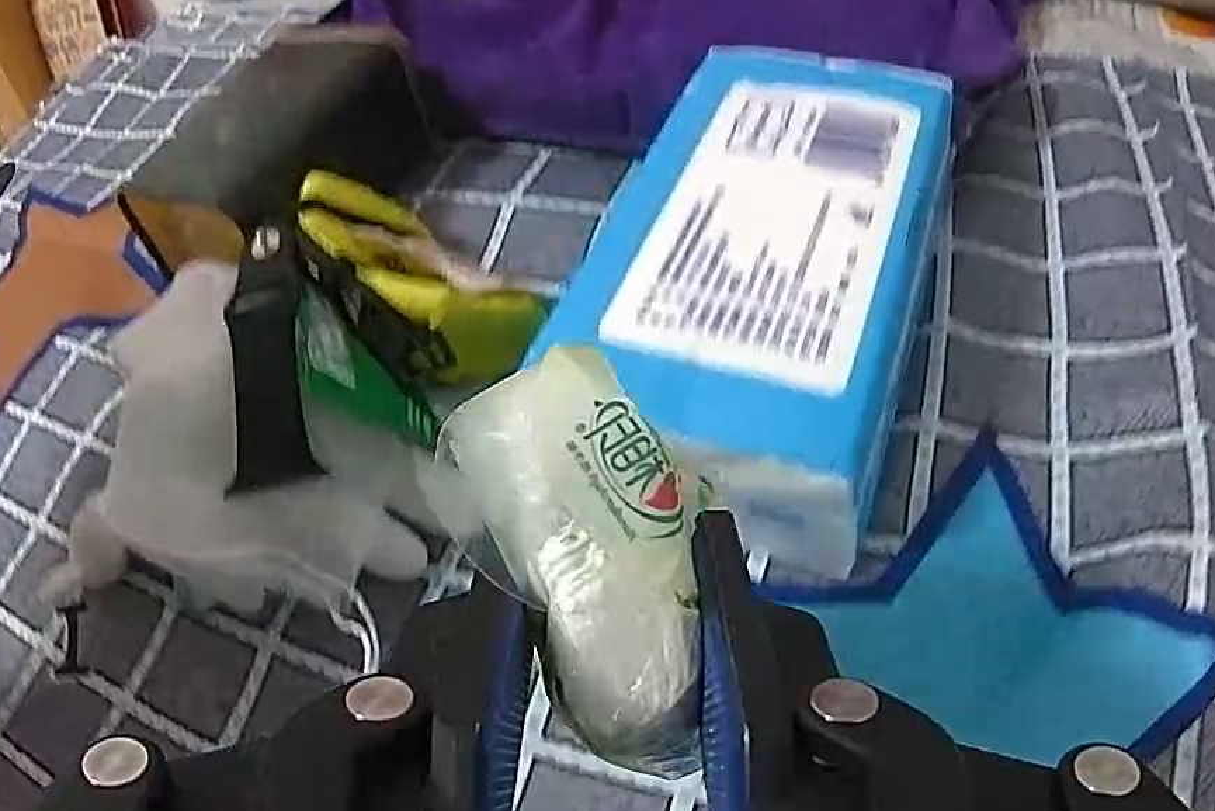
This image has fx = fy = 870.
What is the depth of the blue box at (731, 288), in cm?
23.6
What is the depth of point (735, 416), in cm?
19.8
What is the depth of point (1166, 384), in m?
0.228
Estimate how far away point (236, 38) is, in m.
0.518
